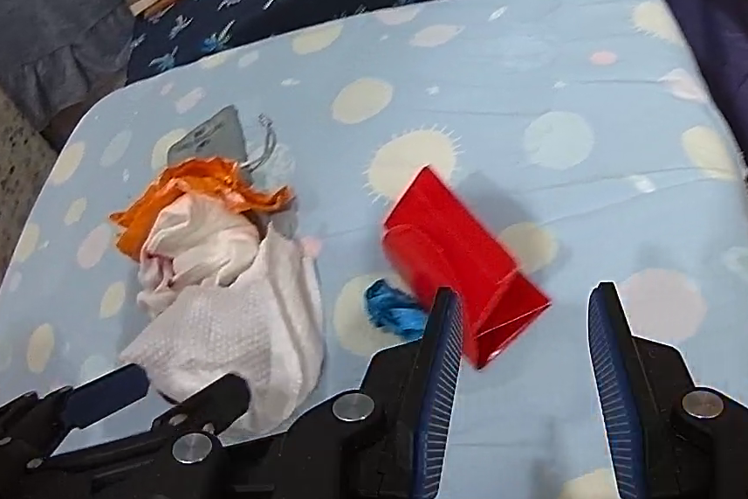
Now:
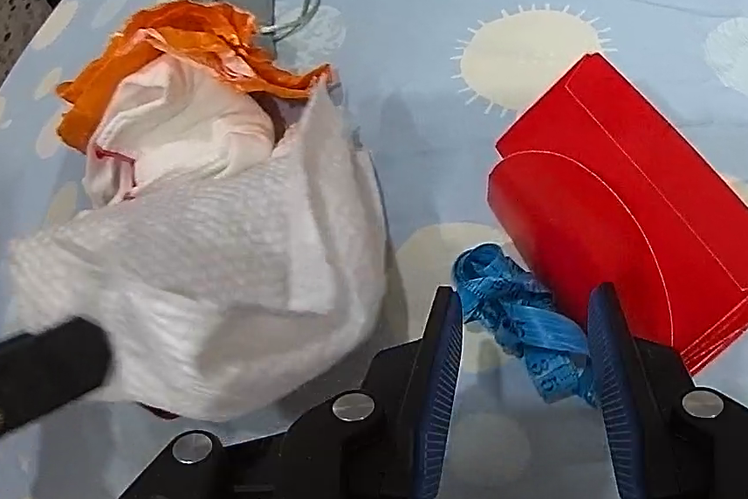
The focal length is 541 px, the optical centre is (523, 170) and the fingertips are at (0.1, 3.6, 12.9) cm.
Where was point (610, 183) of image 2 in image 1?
[440, 245]
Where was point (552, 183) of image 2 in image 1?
[409, 244]
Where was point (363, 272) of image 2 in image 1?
[311, 340]
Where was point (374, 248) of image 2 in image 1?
[316, 321]
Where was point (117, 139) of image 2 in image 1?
[159, 246]
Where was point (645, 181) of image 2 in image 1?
[457, 241]
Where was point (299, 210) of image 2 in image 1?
[274, 293]
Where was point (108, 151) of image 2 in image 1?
[154, 254]
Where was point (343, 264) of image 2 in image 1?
[300, 334]
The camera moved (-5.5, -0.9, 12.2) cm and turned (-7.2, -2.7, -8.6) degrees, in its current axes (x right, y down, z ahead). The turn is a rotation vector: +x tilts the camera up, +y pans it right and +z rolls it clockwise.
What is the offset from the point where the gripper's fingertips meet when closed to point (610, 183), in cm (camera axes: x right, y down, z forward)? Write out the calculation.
Same point in image 1: (440, 245)
Lens distortion: small
Corrected for the turn = (440, 245) rotated by (7.2, 2.7, 8.6) degrees = (461, 165)
Shift in x = 461 - 610 = -149 px
Pixels from centre = 461 - 523 = -62 px
Depth = (focal length · move right - pixels from centre · move ahead) / shift = (541 · (-5.5) - (-62) · 12.2) / (-149) = (-2975.5 - (-756.4)) / (-149) = -2219.1 / (-149) = 14.9 cm
Right of the camera = (x - centre x) · depth / focal length = (610 - 523) · 14.9 / 541 = 2.4 cm
Down from the camera = (y - centre y) · depth / focal length = (183 - 170) · 14.9 / 541 = 0.4 cm
Offset = (right, down, depth) - fingertips = (2.4, 0.4, 14.9) - (0.1, 3.6, 12.9) = (2.3, -3.2, 2.0) cm
Between the fingers? no
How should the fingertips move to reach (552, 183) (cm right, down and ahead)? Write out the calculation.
Same point in image 1: (409, 244)
Lens distortion: small
Corrected for the turn = (409, 244) rotated by (7.2, 2.7, 8.6) degrees = (432, 160)
Shift in x = 432 - 552 = -120 px
Pixels from centre = 432 - 523 = -91 px
Depth = (focal length · move right - pixels from centre · move ahead) / shift = (541 · (-5.5) - (-91) · 12.2) / (-120) = (-2975.5 - (-1110.2)) / (-120) = -1865.3 / (-120) = 15.5 cm
Right of the camera = (x - centre x) · depth / focal length = (552 - 523) · 15.5 / 541 = 0.8 cm
Down from the camera = (y - centre y) · depth / focal length = (183 - 170) · 15.5 / 541 = 0.4 cm
Offset = (right, down, depth) - fingertips = (0.8, 0.4, 15.5) - (0.1, 3.6, 12.9) = (0.7, -3.2, 2.6) cm
Between the fingers? no
